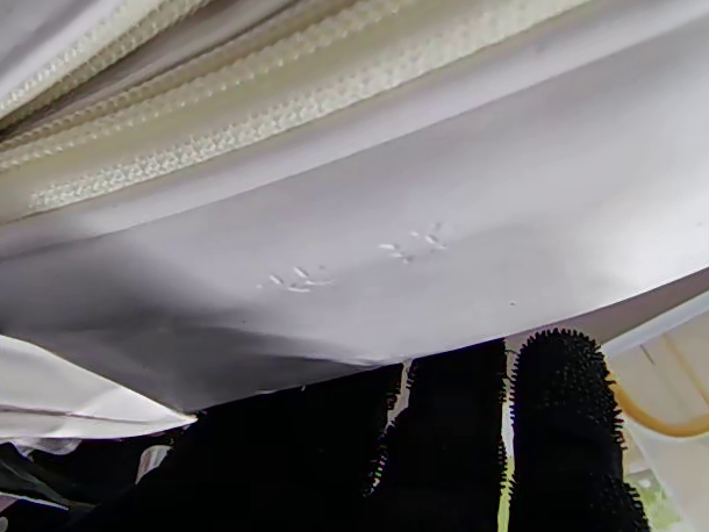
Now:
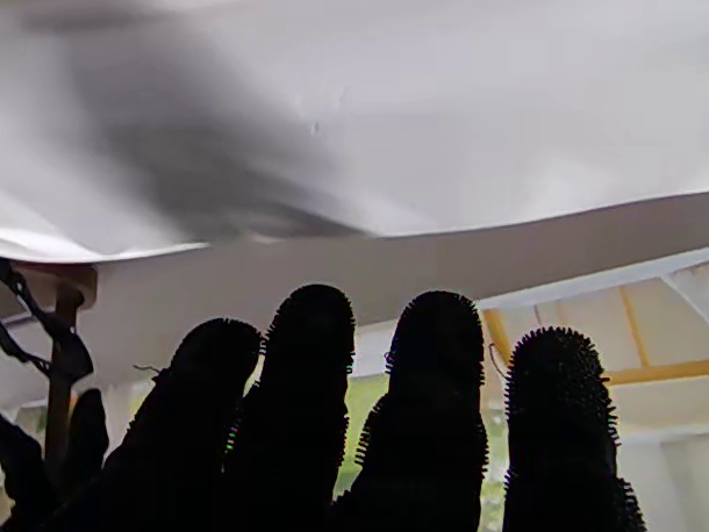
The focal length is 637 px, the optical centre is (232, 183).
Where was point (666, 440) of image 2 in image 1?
out of view
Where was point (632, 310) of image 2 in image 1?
out of view
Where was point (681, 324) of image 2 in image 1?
out of view
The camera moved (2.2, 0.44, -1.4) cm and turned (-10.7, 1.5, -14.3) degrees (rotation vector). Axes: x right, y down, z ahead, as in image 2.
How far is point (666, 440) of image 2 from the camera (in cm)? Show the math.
Same point in image 1: out of view, so can't triangulate
Depth ~ 49.4 cm
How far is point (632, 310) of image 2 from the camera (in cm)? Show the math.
Same point in image 1: out of view, so can't triangulate
Depth ~ 52.1 cm
